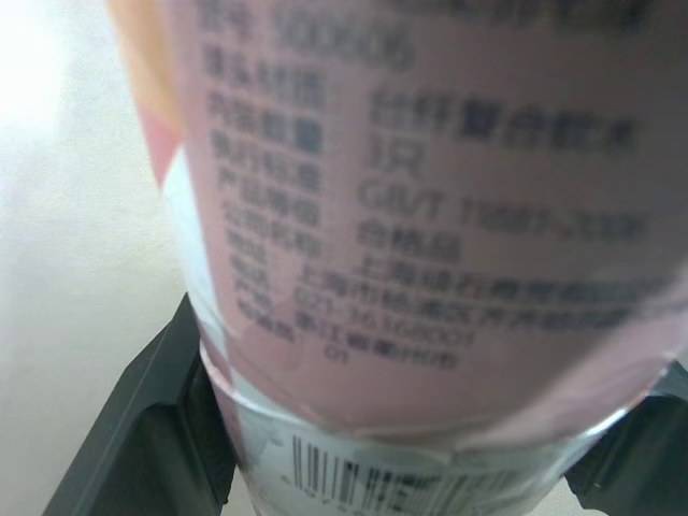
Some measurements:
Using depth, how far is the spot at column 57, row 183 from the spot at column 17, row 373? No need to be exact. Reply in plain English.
Measured in 3D, the distance from the spot at column 57, row 183 to the spot at column 17, row 373 is 2 in.
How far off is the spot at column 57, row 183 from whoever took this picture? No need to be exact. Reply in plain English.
In camera coordinates, the spot at column 57, row 183 has a depth of 5 in.
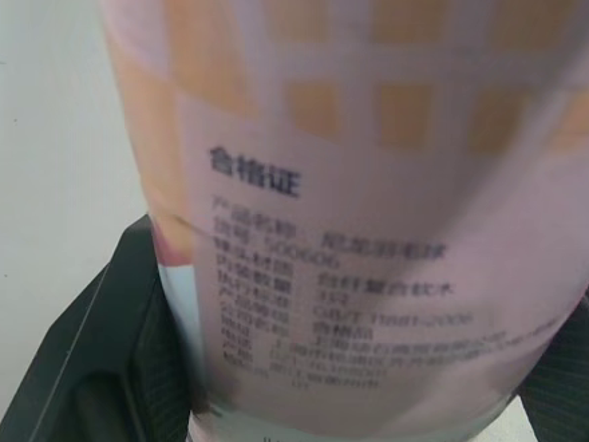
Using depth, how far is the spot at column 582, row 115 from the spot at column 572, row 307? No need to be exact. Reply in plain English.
Measured in 3D, the distance from the spot at column 582, row 115 to the spot at column 572, row 307 is 1 in.
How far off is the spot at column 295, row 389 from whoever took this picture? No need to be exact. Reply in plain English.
In camera coordinates, the spot at column 295, row 389 has a depth of 2 in.
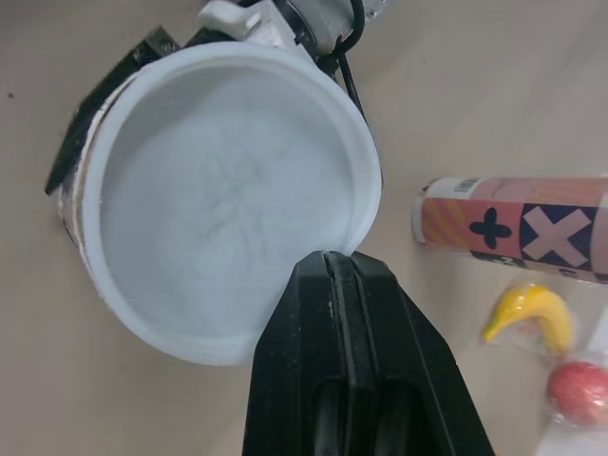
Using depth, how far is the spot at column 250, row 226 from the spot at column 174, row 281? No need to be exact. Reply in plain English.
Measured in 3D, the distance from the spot at column 250, row 226 to the spot at column 174, row 281 is 1 in.
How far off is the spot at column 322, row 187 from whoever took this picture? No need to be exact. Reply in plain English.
In camera coordinates, the spot at column 322, row 187 has a depth of 4 in.
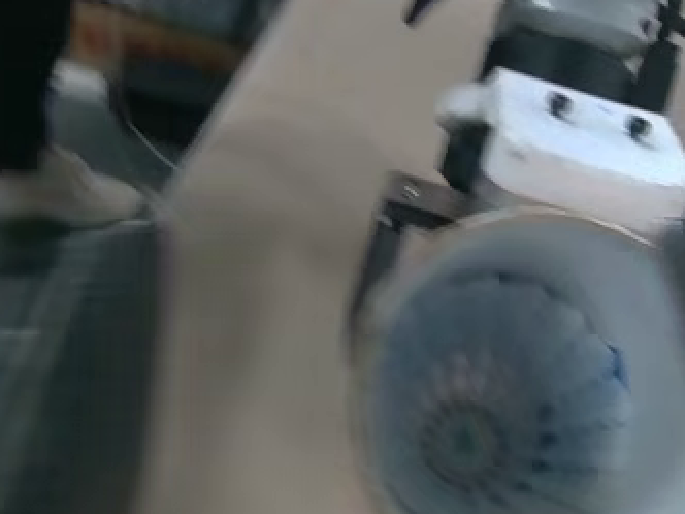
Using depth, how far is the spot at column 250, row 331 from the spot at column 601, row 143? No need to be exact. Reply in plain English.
Measured in 3D, the distance from the spot at column 250, row 331 to the spot at column 601, row 143 is 6 in.
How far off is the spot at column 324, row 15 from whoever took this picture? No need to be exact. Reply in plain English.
In camera coordinates, the spot at column 324, row 15 has a depth of 17 in.
